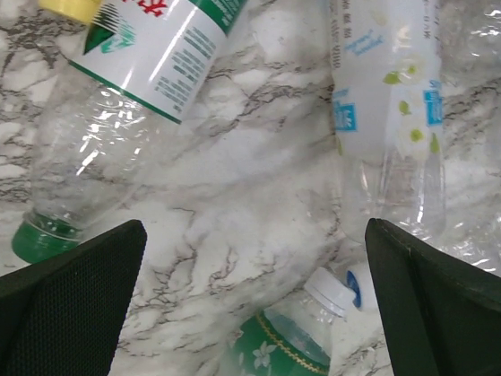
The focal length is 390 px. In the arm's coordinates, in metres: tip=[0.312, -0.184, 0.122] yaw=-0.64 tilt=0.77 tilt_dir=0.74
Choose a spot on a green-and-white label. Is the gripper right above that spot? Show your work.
Green-and-white label: at (173, 3)
Spot straight below the gripper: (228, 186)
Offset right in the image ≈ -0.030 m
Offset up in the image ≈ 0.095 m
Image right, in the arm's axes = (cos(yaw), sin(yaw)) = (cos(-0.64), sin(-0.64)) = (0.802, -0.597)
Image up, in the arm's axes = (-sin(yaw), cos(yaw)) = (0.597, 0.802)
Move = offset right × image right + offset up × image up = -0.030 × (0.802, -0.597) + 0.095 × (0.597, 0.802) = (0.033, 0.094) m
Target = tip + move = (0.312, -0.184) + (0.033, 0.094) = (0.345, -0.090) m
Length of the move = √(0.033² + 0.094²) = 0.100 m
Lined up (within 0.02 m)? 0.100 ≥ 0.02, so no
